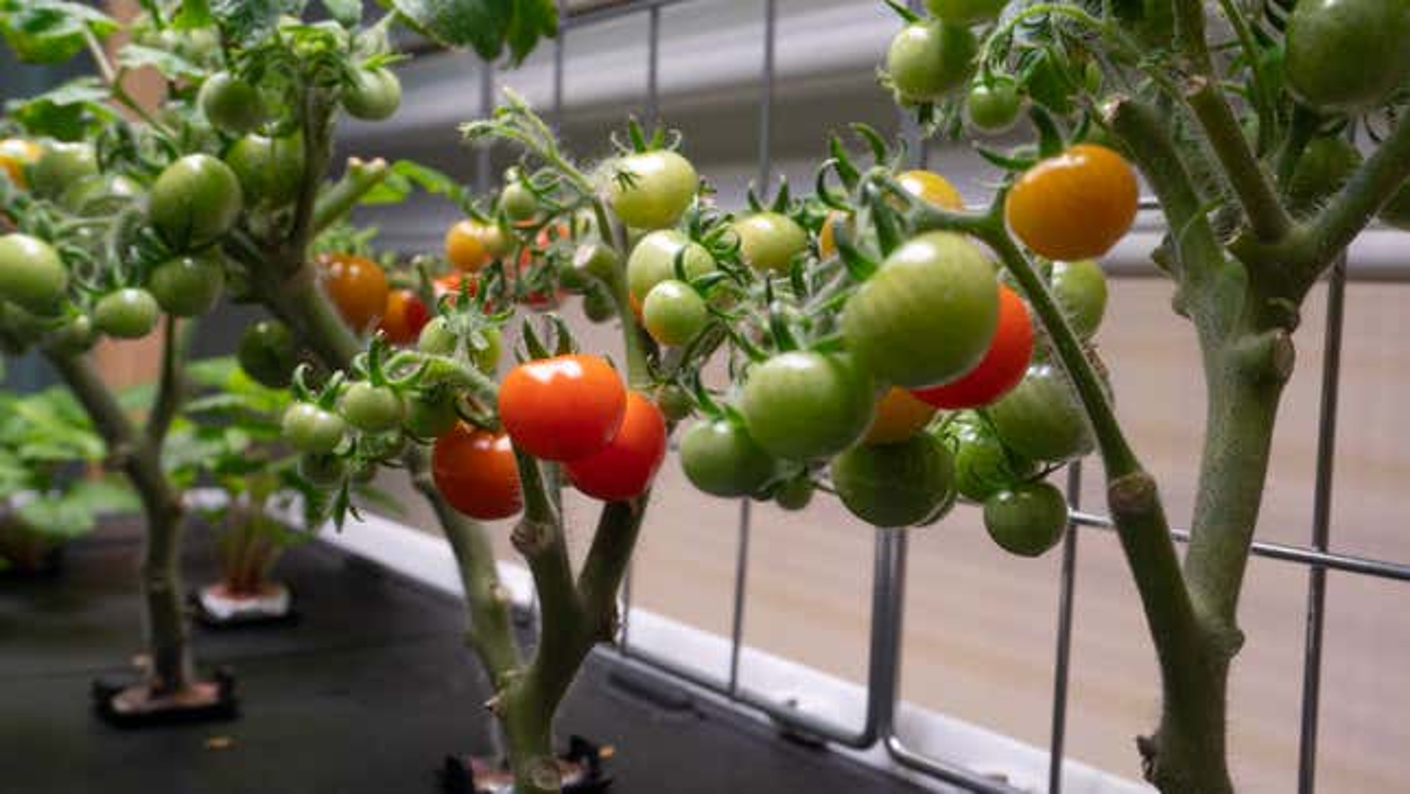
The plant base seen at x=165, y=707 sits 66.6 centimetres from the camera.
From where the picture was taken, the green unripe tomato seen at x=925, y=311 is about 27.8 centimetres away.
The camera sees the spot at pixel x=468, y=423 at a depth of 40.4 centimetres.
